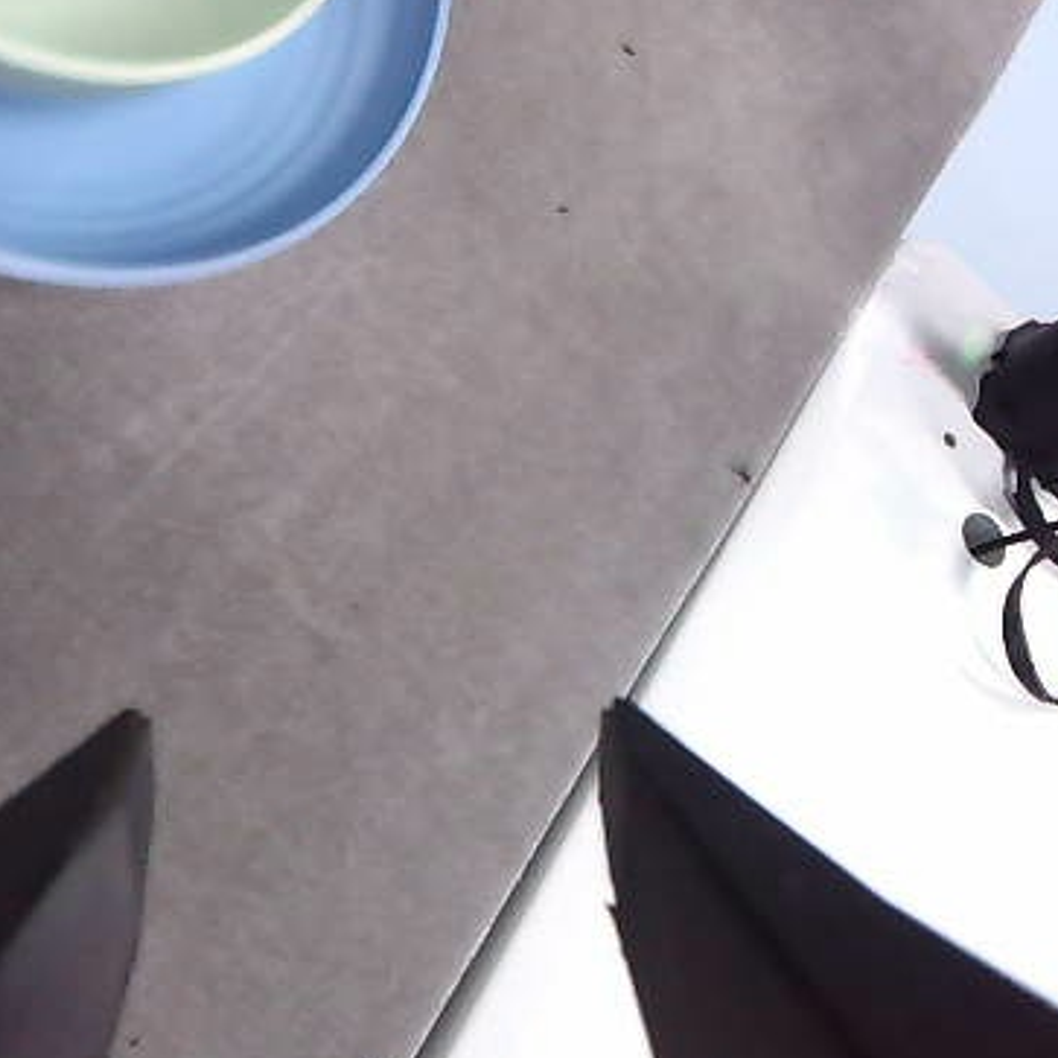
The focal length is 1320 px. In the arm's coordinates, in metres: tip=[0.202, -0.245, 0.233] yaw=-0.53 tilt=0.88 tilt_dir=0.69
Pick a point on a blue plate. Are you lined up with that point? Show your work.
Blue plate: at (205, 176)
Going straight down, the gripper lands at: (36, 937)
Gap right in the picture ≈ 0.023 m
Gap up in the picture ≈ 0.202 m
Picture right, in the arm's axes = (cos(yaw), sin(yaw)) = (cos(-0.53), sin(-0.53)) = (0.863, -0.506)
Picture up, in the arm's axes = (-sin(yaw), cos(yaw)) = (0.506, 0.863)
Move = gap right × picture right + gap up × picture up = 0.023 × (0.863, -0.506) + 0.202 × (0.506, 0.863) = (0.122, 0.163) m
New position = tip + move = (0.202, -0.245) + (0.122, 0.163) = (0.324, -0.082) m
Distance to move = √(0.122² + 0.163²) = 0.204 m
Lined up (within 0.02 m)? 0.204 ≥ 0.02, so no
